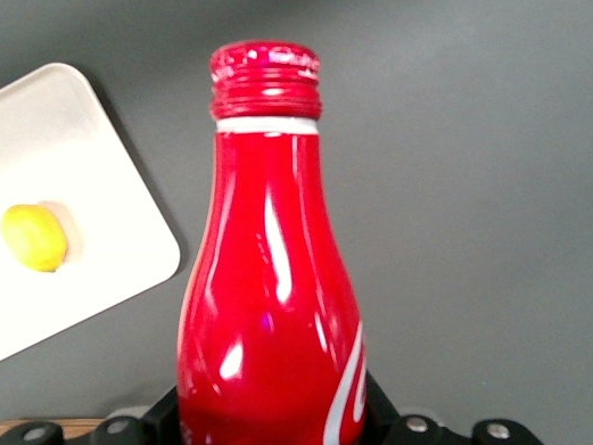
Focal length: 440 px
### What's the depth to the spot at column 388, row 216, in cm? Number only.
50.9

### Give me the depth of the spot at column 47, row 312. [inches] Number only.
20.4

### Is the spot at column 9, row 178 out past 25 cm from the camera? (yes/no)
yes

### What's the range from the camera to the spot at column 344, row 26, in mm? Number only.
477

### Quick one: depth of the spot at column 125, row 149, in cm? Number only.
49.5

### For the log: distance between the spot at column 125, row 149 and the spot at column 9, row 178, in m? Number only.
0.138

